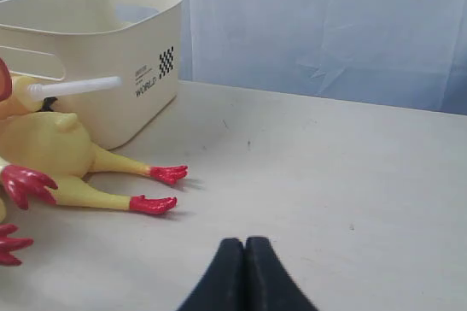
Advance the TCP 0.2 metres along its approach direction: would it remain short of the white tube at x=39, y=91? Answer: yes
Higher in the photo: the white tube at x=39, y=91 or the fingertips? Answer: the white tube at x=39, y=91
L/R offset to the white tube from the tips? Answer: left: 0.200 metres
